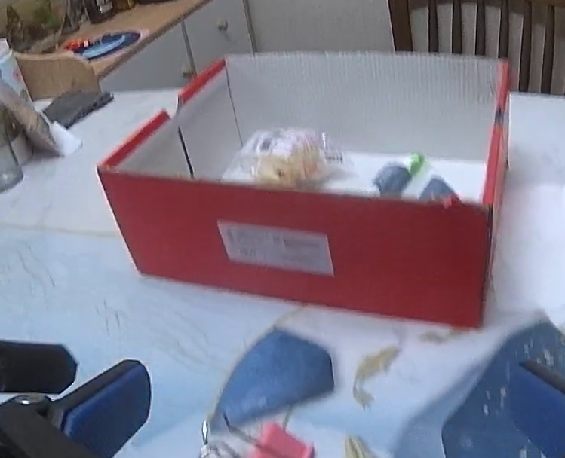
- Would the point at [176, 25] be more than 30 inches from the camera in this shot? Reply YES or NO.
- YES
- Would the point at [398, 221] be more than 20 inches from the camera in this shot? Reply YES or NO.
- NO
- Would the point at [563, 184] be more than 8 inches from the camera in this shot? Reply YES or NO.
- YES
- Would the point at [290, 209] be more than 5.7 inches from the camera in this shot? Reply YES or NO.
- YES
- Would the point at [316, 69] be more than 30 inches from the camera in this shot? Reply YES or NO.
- NO
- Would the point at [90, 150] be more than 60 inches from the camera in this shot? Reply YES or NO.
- NO
